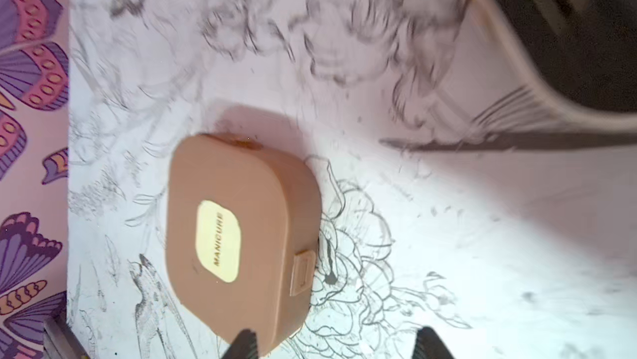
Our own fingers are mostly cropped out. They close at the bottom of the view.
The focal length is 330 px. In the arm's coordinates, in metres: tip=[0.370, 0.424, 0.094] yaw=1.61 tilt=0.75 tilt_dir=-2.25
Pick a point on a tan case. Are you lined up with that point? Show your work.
Tan case: pixel (239, 178)
Spot straight below the gripper: (424, 278)
Error right in the picture ~ -0.092 m
Error up in the picture ~ 0.040 m
Picture right, in the arm's axes = (cos(yaw), sin(yaw)) = (cos(1.61), sin(1.61)) = (-0.039, 0.999)
Picture up, in the arm's axes = (-sin(yaw), cos(yaw)) = (-0.999, -0.039)
Move = error right * picture right + error up * picture up = -0.092 * (-0.039, 0.999) + 0.040 * (-0.999, -0.039) = (-0.036, -0.093) m
Goal = tip + move = (0.370, 0.424) + (-0.036, -0.093) = (0.334, 0.331) m
Distance to move = sqrt((-0.036)**2 + (-0.093)**2) = 0.100 m
Lined up (within 0.02 m)? 0.100 >= 0.02, so no
